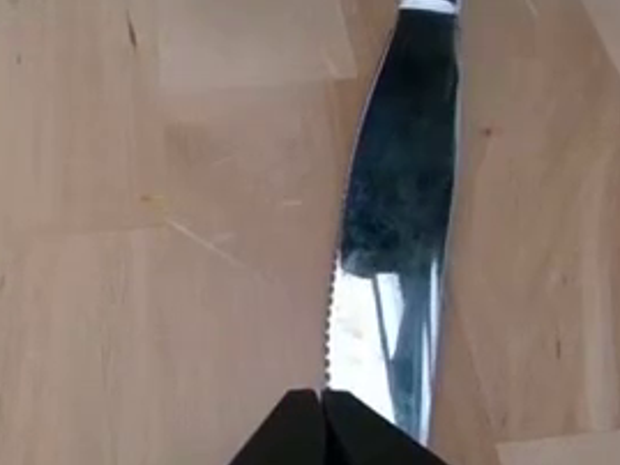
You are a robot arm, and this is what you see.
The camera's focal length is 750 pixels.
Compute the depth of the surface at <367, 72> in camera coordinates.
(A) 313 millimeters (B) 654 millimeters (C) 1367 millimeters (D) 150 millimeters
(D) 150 millimeters
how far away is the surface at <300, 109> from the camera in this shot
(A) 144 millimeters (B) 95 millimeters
(A) 144 millimeters
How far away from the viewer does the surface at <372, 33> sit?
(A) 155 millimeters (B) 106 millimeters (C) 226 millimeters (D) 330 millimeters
(A) 155 millimeters
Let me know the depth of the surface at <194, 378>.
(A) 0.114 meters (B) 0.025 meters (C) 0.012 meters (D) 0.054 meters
(A) 0.114 meters
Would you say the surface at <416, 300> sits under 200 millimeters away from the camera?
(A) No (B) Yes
(B) Yes
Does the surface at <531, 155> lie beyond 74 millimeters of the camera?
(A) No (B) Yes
(B) Yes
